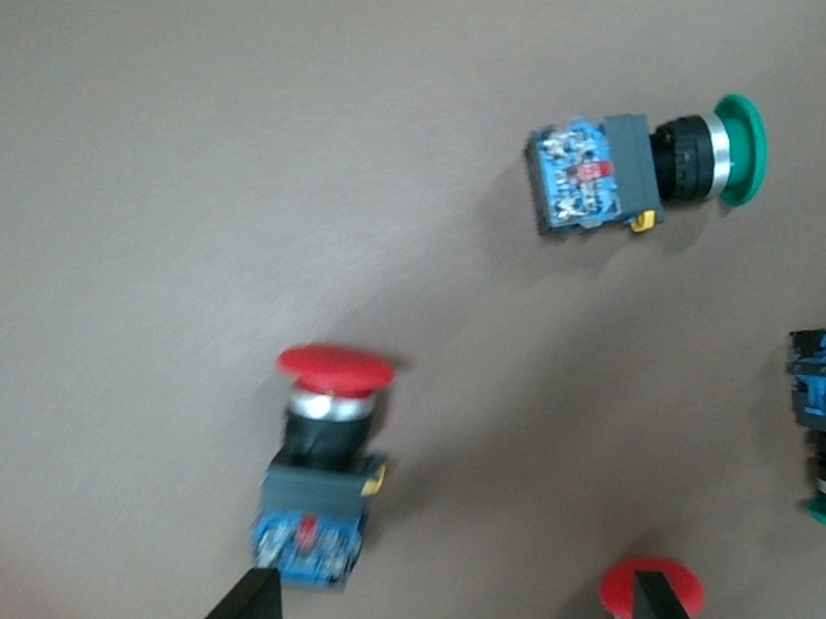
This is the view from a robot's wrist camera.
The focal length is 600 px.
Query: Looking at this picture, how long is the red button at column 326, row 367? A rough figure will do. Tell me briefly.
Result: Best guess, 0.04 metres.
